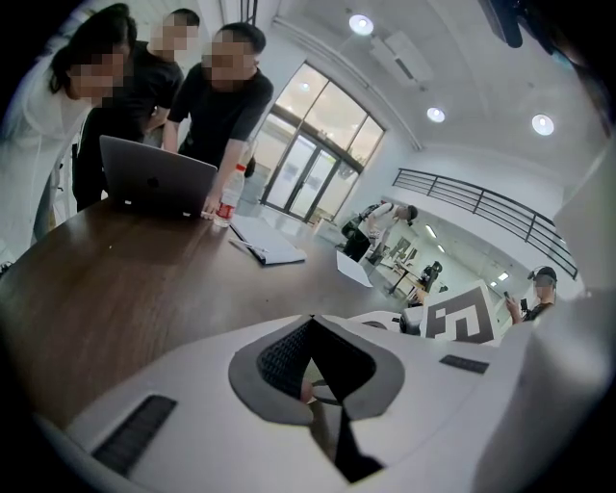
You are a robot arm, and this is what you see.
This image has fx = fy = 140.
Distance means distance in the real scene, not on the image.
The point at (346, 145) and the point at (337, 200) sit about 1.84 metres from each other.
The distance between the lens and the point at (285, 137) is 3.48 metres.
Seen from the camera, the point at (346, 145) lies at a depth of 4.08 metres.
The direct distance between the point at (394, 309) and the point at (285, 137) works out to 4.46 metres.
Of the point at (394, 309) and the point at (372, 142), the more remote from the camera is the point at (372, 142).
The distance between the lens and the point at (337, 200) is 4.89 metres.
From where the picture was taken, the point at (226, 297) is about 0.27 metres away.
